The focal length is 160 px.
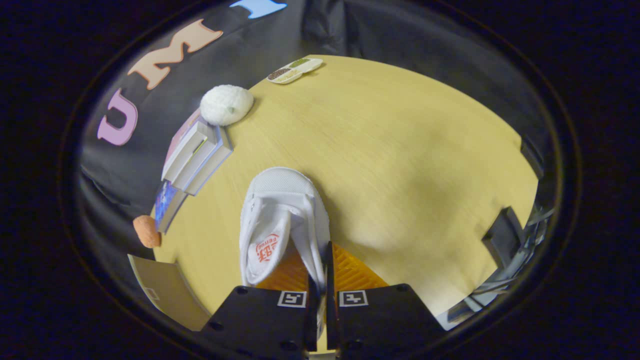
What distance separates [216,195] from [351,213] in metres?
0.26

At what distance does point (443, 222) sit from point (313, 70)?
513 millimetres

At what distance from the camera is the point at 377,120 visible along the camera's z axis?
22.8 centimetres

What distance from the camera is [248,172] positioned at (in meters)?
0.27

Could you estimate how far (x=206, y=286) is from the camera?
20.1 cm

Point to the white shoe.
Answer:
(282,220)

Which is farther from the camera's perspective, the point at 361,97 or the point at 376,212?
the point at 361,97

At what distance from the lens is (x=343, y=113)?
0.837 feet

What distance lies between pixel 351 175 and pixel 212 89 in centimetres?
41.1

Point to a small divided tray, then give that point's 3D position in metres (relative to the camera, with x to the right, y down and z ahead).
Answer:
[294, 70], at (-0.088, -0.390, 0.362)

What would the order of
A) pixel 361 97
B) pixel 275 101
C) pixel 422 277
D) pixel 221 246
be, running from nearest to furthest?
1. pixel 422 277
2. pixel 221 246
3. pixel 361 97
4. pixel 275 101

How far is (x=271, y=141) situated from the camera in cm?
27.9

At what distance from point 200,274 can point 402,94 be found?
1.880ft

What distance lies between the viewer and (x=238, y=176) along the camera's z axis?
0.27 m

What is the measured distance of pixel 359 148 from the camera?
218 mm

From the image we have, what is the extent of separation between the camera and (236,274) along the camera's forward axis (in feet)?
0.64

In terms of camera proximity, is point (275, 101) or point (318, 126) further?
point (275, 101)

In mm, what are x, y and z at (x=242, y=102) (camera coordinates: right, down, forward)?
(-195, -228, 308)

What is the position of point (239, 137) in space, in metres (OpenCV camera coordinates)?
(-0.190, -0.126, 0.321)
